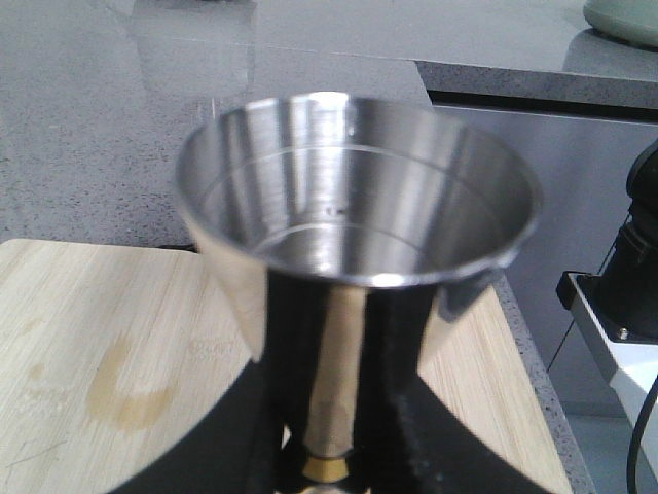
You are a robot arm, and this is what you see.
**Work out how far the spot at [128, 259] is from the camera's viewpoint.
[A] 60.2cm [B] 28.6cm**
[B] 28.6cm

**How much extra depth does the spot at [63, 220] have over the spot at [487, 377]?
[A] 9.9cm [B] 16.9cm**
[A] 9.9cm

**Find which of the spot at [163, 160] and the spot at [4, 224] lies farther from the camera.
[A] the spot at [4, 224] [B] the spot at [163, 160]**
[B] the spot at [163, 160]

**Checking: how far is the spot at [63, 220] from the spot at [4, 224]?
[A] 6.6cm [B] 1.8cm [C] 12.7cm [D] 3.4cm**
[D] 3.4cm

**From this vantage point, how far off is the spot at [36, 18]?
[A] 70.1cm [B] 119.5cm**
[A] 70.1cm

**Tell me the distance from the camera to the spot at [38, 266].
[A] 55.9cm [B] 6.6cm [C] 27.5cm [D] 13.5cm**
[C] 27.5cm

